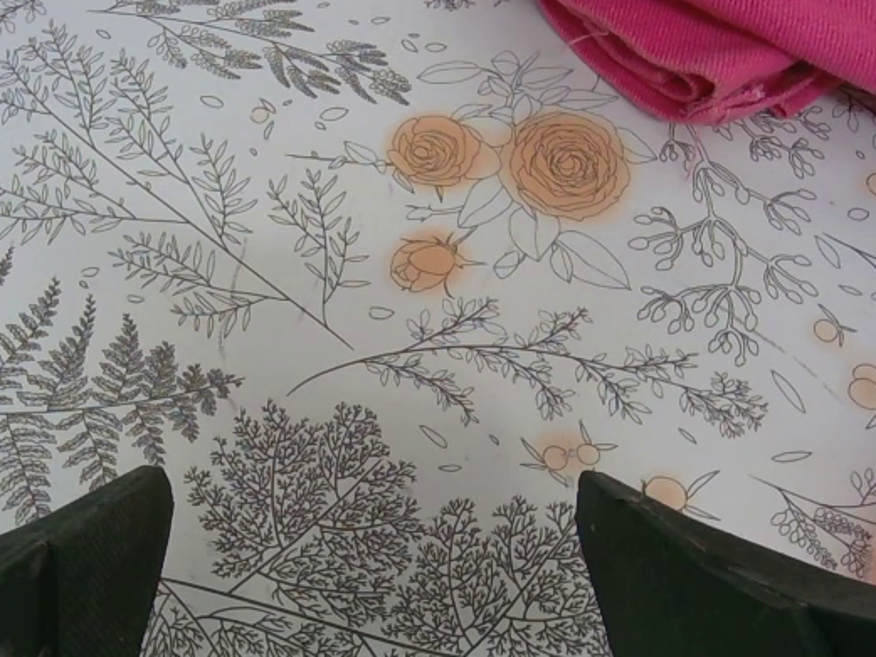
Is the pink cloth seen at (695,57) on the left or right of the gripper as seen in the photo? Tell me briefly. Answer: Looks like right.
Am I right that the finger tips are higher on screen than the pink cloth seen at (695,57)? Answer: No.
